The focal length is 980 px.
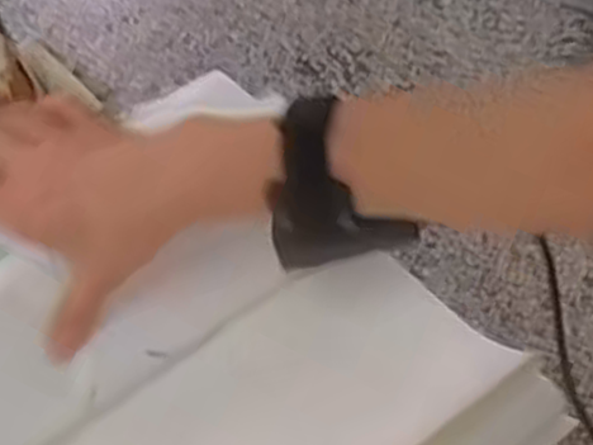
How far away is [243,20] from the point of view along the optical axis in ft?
5.564

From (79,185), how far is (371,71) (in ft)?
3.989

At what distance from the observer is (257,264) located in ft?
1.653

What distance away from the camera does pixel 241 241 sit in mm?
504

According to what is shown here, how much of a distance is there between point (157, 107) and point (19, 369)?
201 millimetres

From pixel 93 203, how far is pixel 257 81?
3.948ft

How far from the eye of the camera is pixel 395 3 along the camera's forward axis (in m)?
1.675

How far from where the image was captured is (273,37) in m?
1.671

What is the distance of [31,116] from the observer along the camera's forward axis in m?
0.504

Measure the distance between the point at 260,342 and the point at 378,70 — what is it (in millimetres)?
1168

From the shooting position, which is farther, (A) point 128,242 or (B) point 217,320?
(B) point 217,320

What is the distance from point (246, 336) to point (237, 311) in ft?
0.046

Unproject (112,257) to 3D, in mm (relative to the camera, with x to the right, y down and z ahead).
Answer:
(-82, 17, 451)

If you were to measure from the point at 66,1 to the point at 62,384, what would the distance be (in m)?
1.387

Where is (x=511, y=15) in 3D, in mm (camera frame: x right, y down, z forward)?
(361, -346, 1639)

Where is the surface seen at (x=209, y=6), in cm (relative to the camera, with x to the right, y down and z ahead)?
(-14.5, -36.7, 172.5)

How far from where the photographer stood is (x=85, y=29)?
5.695ft

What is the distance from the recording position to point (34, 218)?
1.477 ft

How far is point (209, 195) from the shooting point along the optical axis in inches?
17.33
